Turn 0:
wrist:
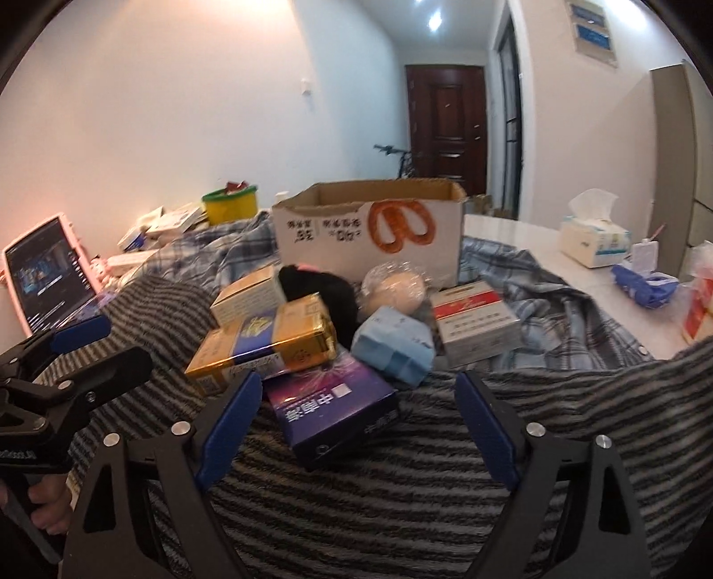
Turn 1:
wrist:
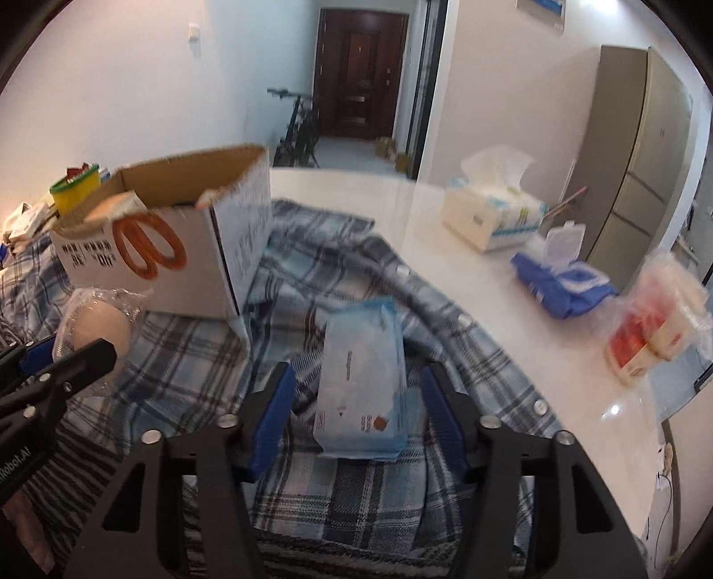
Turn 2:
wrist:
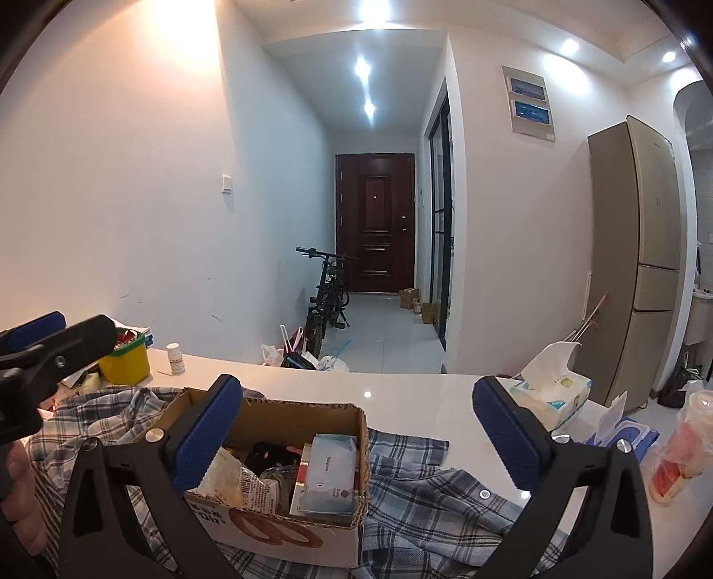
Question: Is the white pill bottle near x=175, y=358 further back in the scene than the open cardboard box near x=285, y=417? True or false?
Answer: true

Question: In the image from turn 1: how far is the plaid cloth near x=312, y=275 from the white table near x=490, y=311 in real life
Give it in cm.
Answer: approx 17.1 centimeters

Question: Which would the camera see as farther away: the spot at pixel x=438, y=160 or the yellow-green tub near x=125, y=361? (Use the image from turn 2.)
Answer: The spot at pixel x=438, y=160 is more distant.

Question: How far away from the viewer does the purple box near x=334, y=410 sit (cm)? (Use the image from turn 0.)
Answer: That's 10.8 centimeters.

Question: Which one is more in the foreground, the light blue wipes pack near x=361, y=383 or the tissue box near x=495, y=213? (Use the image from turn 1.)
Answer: The light blue wipes pack is nearer the lens.

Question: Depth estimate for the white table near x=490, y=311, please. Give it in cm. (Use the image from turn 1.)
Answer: The camera is 24.0 centimeters from the white table near x=490, y=311.

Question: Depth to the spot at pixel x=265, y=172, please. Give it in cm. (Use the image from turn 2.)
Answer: Estimated at 167.0 centimeters.

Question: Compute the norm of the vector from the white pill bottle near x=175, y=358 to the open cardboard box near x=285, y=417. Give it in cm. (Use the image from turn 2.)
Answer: Best guess: 37.0 centimeters.

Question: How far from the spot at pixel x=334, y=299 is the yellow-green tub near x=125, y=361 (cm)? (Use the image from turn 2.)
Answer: ~215.5 centimeters

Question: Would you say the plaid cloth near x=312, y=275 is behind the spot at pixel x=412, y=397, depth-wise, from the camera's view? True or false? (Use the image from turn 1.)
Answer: true

